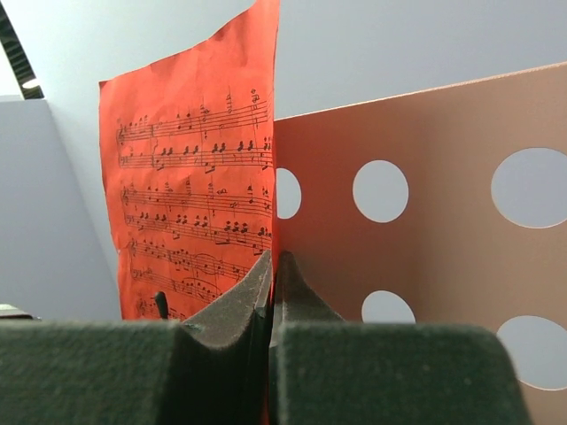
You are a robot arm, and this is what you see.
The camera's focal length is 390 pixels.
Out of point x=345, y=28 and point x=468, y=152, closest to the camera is point x=468, y=152.
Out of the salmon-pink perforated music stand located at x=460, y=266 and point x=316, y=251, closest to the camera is the salmon-pink perforated music stand located at x=460, y=266.
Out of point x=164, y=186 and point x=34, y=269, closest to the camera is point x=164, y=186.
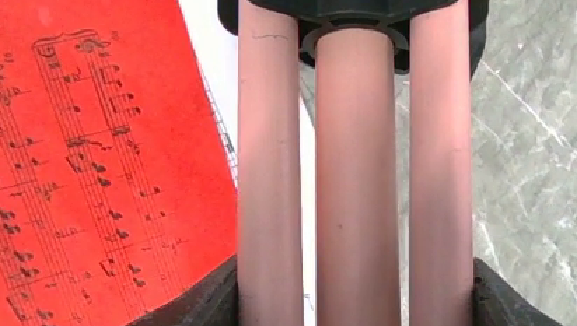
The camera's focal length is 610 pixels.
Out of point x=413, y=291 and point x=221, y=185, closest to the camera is point x=413, y=291.
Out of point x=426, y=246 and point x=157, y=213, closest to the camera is point x=426, y=246.
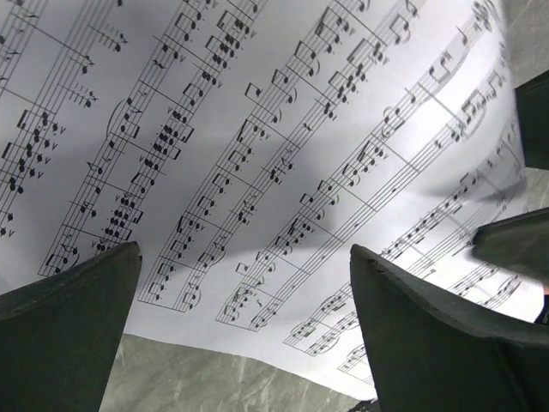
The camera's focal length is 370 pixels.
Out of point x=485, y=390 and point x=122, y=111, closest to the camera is point x=485, y=390.
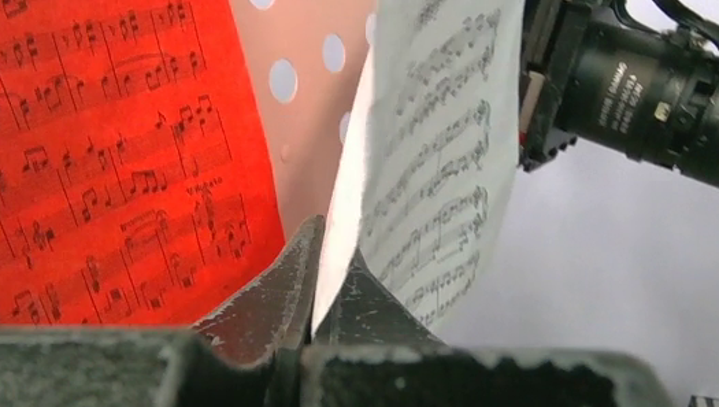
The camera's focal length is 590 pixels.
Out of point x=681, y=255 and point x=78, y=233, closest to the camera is point x=78, y=233.
